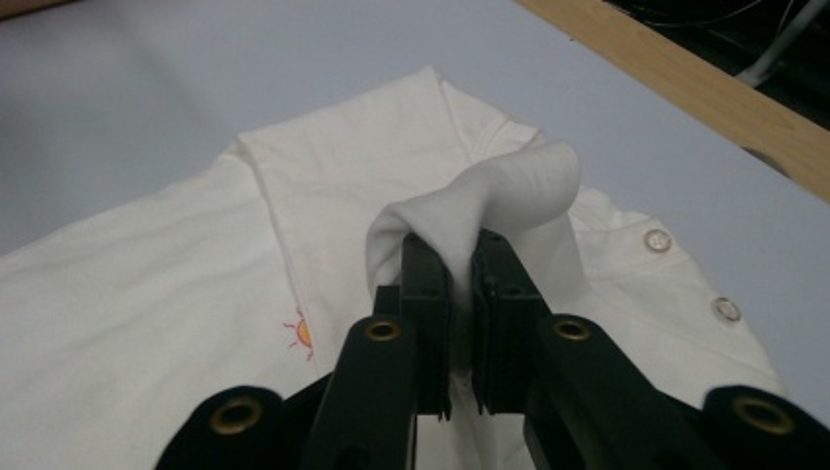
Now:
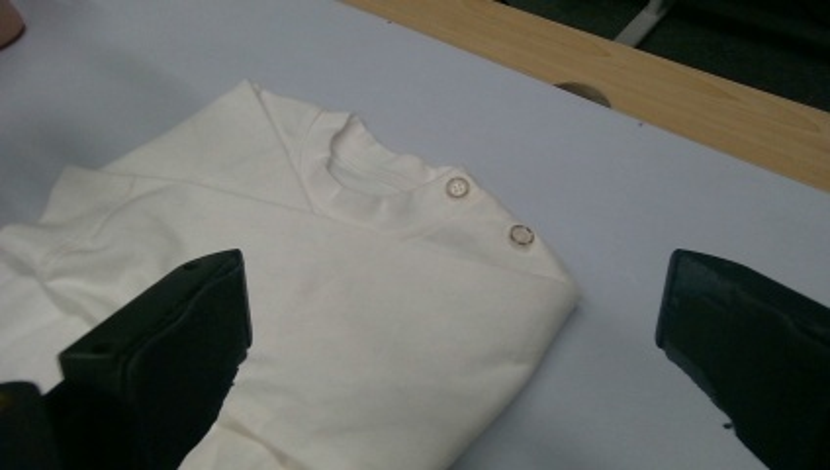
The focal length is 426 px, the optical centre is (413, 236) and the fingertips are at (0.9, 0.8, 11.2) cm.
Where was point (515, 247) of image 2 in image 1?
[720, 320]
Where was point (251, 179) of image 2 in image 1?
[430, 173]
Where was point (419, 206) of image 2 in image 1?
[613, 251]
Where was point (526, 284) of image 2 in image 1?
[735, 373]
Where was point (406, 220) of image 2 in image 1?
[596, 261]
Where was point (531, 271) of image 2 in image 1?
[738, 356]
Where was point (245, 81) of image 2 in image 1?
[429, 67]
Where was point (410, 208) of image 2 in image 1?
[602, 250]
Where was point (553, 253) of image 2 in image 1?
[758, 338]
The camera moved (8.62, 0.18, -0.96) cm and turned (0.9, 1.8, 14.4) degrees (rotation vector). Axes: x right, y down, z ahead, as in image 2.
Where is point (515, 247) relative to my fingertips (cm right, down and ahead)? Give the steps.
In image 1: (720, 320)
Lens distortion: small
With the camera's turn undone = (720, 320) rotated by (-0.9, -1.8, -14.4) degrees = (712, 249)
Parallax in x = 712 - 515 = 197 px
Pixels from centre = 712 - 413 = 299 px
Depth = (focal length * move right - pixels from centre * move ahead) / parallax = (426 * 8.62 - 299 * (-0.96)) / 197 = (3672.12 - (-287.04)) / 197 = 3959.16 / 197 = 20.1 cm
Right of the camera = (x - centre x) * depth / focal length = (515 - 413) * 20.1 / 426 = 4.8 cm
Down from the camera = (y - centre y) * depth / focal length = (247 - 236) * 20.1 / 426 = 0.5 cm
Offset = (right, down, depth) - fingertips = (4.8, 0.5, 20.1) - (0.9, 0.8, 11.2) = (3.9, -0.3, 8.9) cm
Between the fingers? no
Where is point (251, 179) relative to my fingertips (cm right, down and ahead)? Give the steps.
In image 1: (430, 173)
Lens distortion: small
With the camera's turn undone = (430, 173) rotated by (-0.9, -1.8, -14.4) degrees = (401, 179)
Parallax in x = 401 - 251 = 150 px
Pixels from centre = 401 - 413 = -12 px
Depth = (focal length * move right - pixels from centre * move ahead) / parallax = (426 * 8.62 - (-12) * (-0.96)) / 150 = (3672.12 - 11.52) / 150 = 3660.6 / 150 = 24.4 cm
Right of the camera = (x - centre x) * depth / focal length = (251 - 413) * 24.4 / 426 = -9.3 cm
Down from the camera = (y - centre y) * depth / focal length = (179 - 236) * 24.4 / 426 = -3.3 cm
Offset = (right, down, depth) - fingertips = (-9.3, -3.3, 24.4) - (0.9, 0.8, 11.2) = (-10.2, -4.1, 13.2) cm
Between the fingers? no
